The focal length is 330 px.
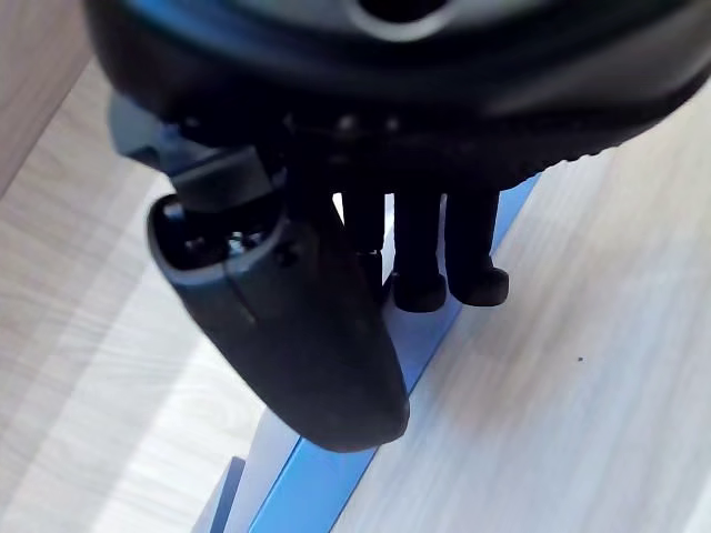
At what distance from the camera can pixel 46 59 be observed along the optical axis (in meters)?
0.306

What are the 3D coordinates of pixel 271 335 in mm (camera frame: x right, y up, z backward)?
(-16, -12, -59)

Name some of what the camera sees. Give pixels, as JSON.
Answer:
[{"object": "blue folder", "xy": [321, 478]}]

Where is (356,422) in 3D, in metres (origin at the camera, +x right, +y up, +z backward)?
(-0.002, -0.035, -0.076)

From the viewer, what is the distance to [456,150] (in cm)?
5.5

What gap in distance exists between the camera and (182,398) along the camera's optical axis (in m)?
0.375

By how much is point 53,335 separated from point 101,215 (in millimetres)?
134

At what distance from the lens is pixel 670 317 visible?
101 millimetres

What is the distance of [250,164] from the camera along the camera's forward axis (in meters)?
0.050

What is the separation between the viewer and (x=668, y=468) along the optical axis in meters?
0.082

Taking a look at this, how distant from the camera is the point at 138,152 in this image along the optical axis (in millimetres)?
52

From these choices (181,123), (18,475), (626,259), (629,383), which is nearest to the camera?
(181,123)

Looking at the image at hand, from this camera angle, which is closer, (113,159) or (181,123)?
(181,123)

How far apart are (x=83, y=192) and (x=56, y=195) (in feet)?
0.089

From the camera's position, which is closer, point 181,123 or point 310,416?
point 181,123

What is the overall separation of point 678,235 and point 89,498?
0.539 meters

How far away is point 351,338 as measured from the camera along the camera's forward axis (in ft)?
0.210
